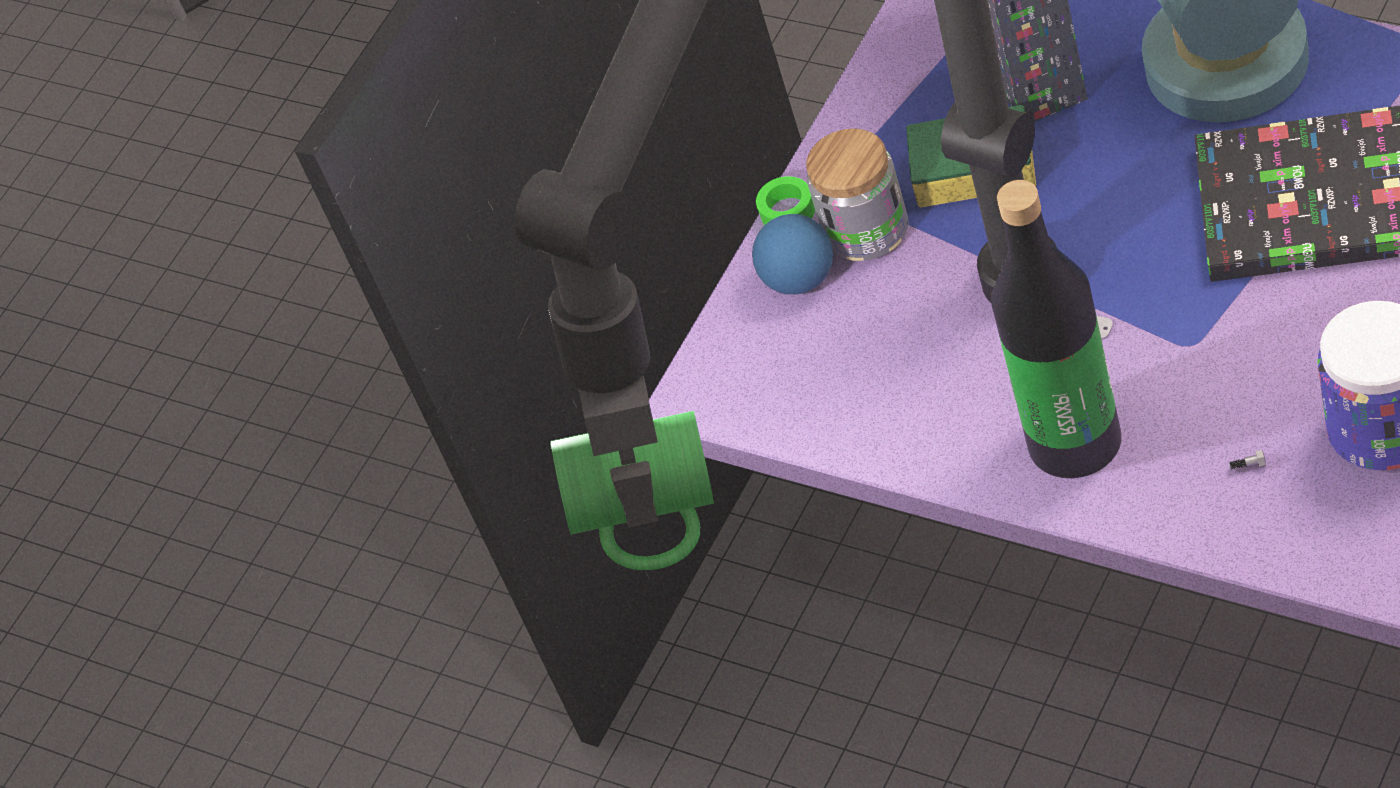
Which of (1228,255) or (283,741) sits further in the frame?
(283,741)

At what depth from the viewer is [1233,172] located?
106.57 inches

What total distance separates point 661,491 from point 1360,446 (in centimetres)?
59.8

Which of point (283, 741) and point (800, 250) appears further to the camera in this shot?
point (283, 741)

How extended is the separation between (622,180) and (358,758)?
1403mm

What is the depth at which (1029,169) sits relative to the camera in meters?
2.75

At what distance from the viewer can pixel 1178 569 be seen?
2.50m

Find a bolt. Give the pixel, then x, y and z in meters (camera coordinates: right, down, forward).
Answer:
[1249,461], at (0.431, 0.053, 2.536)

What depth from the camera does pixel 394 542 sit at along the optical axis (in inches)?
138.09

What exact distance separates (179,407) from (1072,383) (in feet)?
4.94

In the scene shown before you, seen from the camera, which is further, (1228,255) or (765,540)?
(765,540)

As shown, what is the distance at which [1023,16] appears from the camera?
2.73 meters

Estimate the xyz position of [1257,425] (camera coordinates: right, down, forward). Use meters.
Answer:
(0.443, 0.025, 2.567)

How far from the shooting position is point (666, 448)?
2225 millimetres

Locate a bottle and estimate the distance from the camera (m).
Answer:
(1052, 345), 2.446 m

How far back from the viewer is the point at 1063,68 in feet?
9.14

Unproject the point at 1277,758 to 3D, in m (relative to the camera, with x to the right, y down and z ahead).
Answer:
(0.553, 0.349, 3.092)

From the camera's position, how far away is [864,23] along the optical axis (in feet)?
12.57

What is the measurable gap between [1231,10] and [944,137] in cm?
29.5
